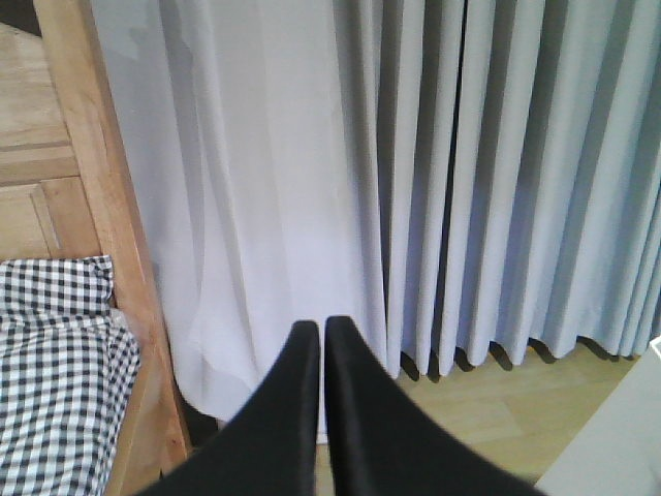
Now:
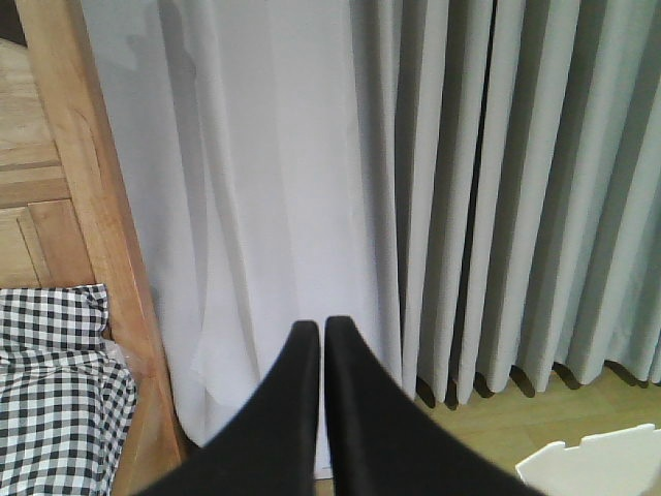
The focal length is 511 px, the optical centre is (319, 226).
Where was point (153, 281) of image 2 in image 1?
[154, 256]
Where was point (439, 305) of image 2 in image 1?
[421, 283]
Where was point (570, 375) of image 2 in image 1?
[545, 350]
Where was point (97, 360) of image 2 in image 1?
[104, 323]
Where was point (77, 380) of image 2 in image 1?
[87, 339]
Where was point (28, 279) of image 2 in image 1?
[40, 251]
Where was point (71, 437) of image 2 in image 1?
[83, 385]
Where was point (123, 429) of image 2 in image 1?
[128, 385]
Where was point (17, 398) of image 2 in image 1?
[34, 352]
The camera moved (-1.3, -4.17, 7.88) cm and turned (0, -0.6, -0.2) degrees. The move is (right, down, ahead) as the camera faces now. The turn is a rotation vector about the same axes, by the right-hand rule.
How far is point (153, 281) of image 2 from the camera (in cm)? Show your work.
Match in image 1: (154, 256)
Lens distortion: small
Corrected for the turn = (154, 256) rotated by (0, 0.6, 0.2) degrees = (160, 255)
Disparity in y = 255 - 281 = -26 px
Pixels from centre = 255 - 226 = 29 px
Depth = (focal length * move down - pixels from centre * move ahead) / disparity = (511 * (-4.17) - 29 * 7.88) / (-26) = (-2130.87 - 228.52) / (-26) = -2359.39 / (-26) = 90.7 cm
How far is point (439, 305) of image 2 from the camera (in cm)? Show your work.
Match in image 1: (421, 283)
Lens distortion: small
Corrected for the turn = (421, 283) rotated by (0, 0.6, 0.2) degrees = (426, 283)
Disparity in y = 283 - 305 = -22 px
Pixels from centre = 283 - 226 = 57 px
Depth = (focal length * move down - pixels from centre * move ahead) / disparity = (511 * (-4.17) - 57 * 7.88) / (-22) = (-2130.87 - 449.16) / (-22) = -2580.03 / (-22) = 117.3 cm
